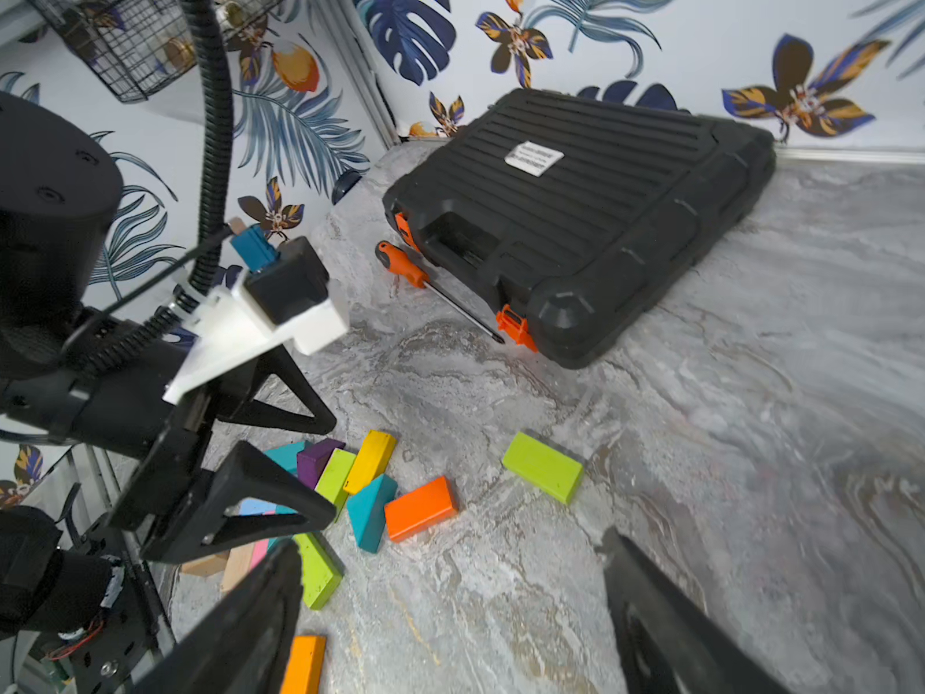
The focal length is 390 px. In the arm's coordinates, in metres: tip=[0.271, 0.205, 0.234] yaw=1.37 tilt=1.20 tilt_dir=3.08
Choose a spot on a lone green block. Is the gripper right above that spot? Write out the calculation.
Lone green block: pixel (542, 467)
Where the gripper would land: (570, 648)
Offset right in the image ≈ -0.001 m
Offset up in the image ≈ 0.109 m
Image right, in the arm's axes = (cos(yaw), sin(yaw)) = (cos(1.37), sin(1.37)) = (0.199, 0.980)
Image up, in the arm's axes = (-sin(yaw), cos(yaw)) = (-0.980, 0.199)
Move = offset right × image right + offset up × image up = -0.001 × (0.199, 0.980) + 0.109 × (-0.980, 0.199) = (-0.107, 0.021) m
Target = tip + move = (0.271, 0.205) + (-0.107, 0.021) = (0.164, 0.226) m
Length of the move = √((-0.107)² + 0.021²) = 0.109 m
Lined up (within 0.02 m)? 0.109 ≥ 0.02, so no
